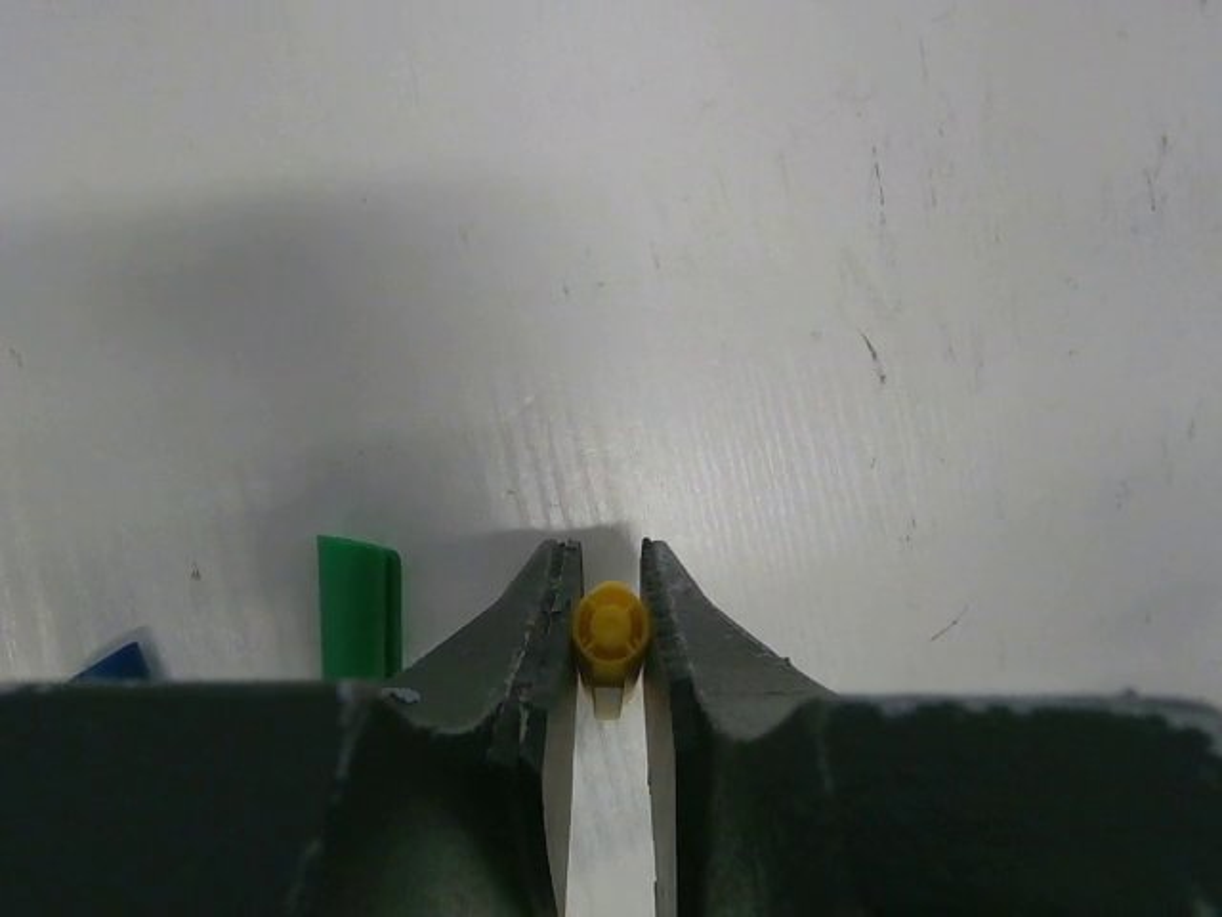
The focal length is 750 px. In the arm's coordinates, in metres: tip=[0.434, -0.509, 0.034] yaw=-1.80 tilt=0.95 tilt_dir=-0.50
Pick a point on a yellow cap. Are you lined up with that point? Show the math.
Yellow cap: pixel (613, 625)
Where the gripper would land if it went straight down: (603, 554)
Error right in the image ~ -0.012 m
Error up in the image ~ -0.007 m
Image right, in the arm's axes = (cos(yaw), sin(yaw)) = (cos(-1.80), sin(-1.80)) = (-0.227, -0.974)
Image up, in the arm's axes = (-sin(yaw), cos(yaw)) = (0.974, -0.227)
Move = error right * image right + error up * image up = -0.012 * (-0.227, -0.974) + (-0.007) * (0.974, -0.227) = (-0.004, 0.013) m
Target = tip + move = (0.434, -0.509) + (-0.004, 0.013) = (0.430, -0.496) m
Length of the move = sqrt((-0.004)**2 + 0.013**2) = 0.014 m
Lined up (within 0.02 m)? 0.014 < 0.02, so yes
